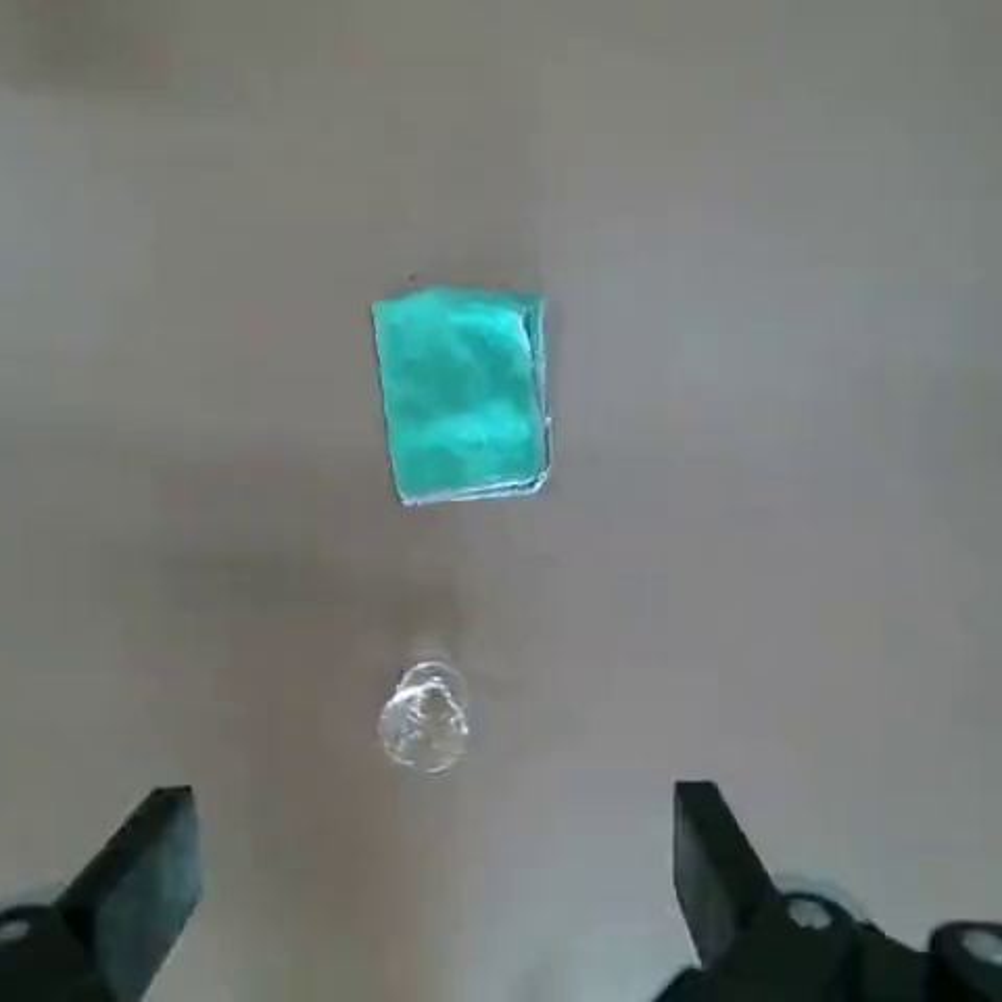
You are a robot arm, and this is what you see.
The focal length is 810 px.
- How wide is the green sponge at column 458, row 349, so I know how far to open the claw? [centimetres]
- 11.3 cm
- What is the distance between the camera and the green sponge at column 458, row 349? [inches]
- 22.3 in
